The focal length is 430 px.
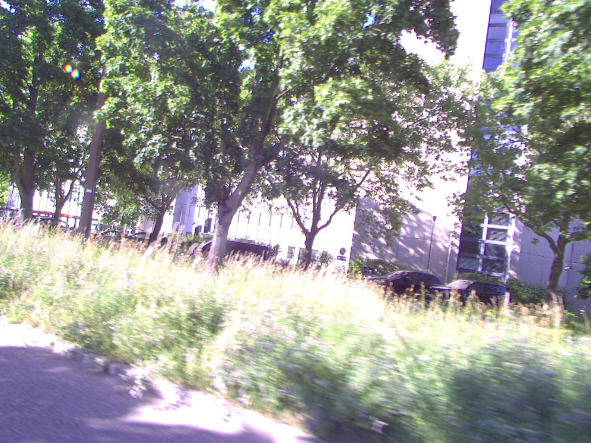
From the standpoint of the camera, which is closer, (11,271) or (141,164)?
(11,271)

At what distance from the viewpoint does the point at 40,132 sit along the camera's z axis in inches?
645

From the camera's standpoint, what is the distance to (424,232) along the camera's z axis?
1313 inches

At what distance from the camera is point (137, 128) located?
548 inches

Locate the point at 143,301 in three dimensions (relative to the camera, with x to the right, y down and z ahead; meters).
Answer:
(-1.97, 0.99, 5.35)

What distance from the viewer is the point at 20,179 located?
19.3 meters

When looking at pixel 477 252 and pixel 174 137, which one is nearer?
pixel 174 137

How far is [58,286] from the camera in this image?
5.87 m

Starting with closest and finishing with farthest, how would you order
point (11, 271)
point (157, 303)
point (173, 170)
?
point (157, 303)
point (11, 271)
point (173, 170)

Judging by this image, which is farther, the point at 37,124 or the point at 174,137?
the point at 37,124

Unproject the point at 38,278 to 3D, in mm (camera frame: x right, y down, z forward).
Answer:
(-3958, 840, 6326)

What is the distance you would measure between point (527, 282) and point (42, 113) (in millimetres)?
33583

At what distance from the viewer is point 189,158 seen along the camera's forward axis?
13.4 meters

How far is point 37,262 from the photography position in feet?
21.4

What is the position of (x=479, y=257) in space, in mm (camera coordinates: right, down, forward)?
(13318, 2537, 31625)

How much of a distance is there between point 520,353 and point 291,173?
936 centimetres

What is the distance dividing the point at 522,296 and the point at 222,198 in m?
21.3

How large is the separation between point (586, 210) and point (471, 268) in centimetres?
2074

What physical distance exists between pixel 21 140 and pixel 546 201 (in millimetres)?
17294

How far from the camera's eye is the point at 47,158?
1915cm

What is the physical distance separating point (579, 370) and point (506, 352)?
0.68 metres

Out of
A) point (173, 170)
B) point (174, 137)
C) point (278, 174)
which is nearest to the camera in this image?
point (278, 174)

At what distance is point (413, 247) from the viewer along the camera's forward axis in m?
33.4
